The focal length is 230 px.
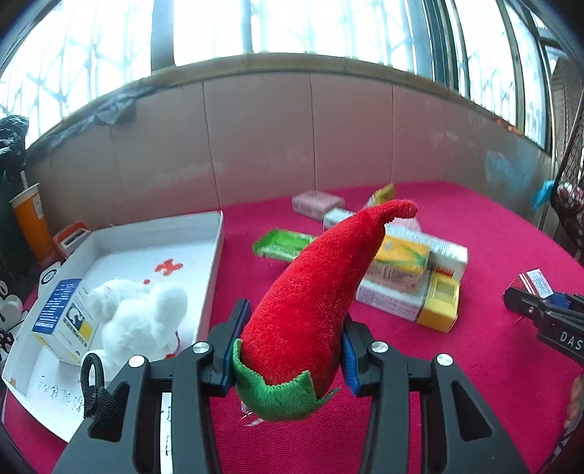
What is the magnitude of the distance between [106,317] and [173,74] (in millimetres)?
410

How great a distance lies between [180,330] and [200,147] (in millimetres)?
311

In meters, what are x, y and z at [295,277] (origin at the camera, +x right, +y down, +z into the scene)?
(0.003, 0.013, 0.090)

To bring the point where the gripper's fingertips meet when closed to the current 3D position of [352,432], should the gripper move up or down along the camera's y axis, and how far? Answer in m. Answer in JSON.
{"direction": "down", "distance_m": 0.083}

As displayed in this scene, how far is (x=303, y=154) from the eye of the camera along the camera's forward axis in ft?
1.317

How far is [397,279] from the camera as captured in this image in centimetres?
16.7

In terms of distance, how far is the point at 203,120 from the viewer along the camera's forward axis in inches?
12.83

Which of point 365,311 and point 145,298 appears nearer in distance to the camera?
point 145,298

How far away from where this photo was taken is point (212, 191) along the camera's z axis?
39.5cm

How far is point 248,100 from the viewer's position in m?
0.326

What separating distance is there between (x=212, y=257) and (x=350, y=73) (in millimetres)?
462

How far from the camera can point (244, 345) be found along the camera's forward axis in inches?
3.08

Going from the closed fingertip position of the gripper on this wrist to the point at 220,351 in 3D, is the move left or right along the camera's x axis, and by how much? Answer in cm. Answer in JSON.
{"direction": "left", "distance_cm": 2.5}

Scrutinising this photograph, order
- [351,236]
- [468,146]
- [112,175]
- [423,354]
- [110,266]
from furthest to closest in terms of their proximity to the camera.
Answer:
[468,146] > [112,175] > [110,266] > [423,354] > [351,236]

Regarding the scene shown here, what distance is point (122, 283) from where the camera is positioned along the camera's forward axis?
0.502 feet

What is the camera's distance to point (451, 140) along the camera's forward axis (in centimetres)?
45.0

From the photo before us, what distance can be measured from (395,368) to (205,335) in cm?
14.1

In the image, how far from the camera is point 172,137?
325 mm

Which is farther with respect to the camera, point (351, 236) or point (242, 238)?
point (242, 238)

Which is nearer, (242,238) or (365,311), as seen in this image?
(365,311)

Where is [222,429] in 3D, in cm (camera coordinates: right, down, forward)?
(-4.4, 12.0, 10.5)

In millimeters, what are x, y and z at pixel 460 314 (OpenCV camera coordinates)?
(166, 67, 163)

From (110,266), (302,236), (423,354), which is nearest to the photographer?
(423,354)

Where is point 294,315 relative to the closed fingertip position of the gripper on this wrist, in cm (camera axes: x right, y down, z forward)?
(0.2, -0.9, -5.0)

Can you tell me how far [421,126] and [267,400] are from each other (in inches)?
23.12

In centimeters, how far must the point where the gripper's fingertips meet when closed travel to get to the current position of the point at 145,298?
11.9

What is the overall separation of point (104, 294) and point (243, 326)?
12.7 centimetres
